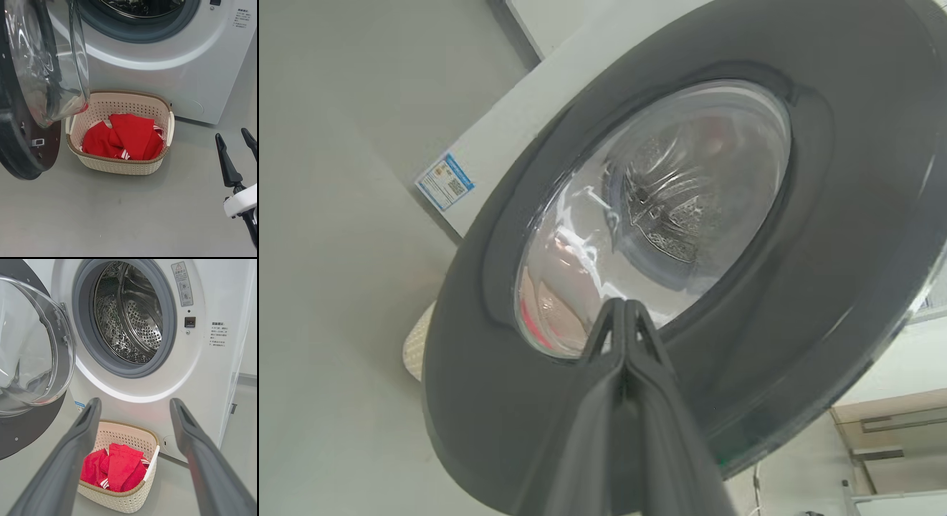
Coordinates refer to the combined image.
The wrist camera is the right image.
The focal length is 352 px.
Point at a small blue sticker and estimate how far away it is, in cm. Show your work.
Location: (445, 181)
Opposite edges: (431, 166), (458, 199)
Apparent span = √((458 − 431)² + (199 − 166)²) = 43 px
True span ≈ 6.8 cm
Distance from the camera = focal length × true span / apparent span = 352 × 6.8 / 43 = 55.7 cm
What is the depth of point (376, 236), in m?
0.520
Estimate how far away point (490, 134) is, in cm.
52.5
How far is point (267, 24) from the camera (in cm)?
45.4
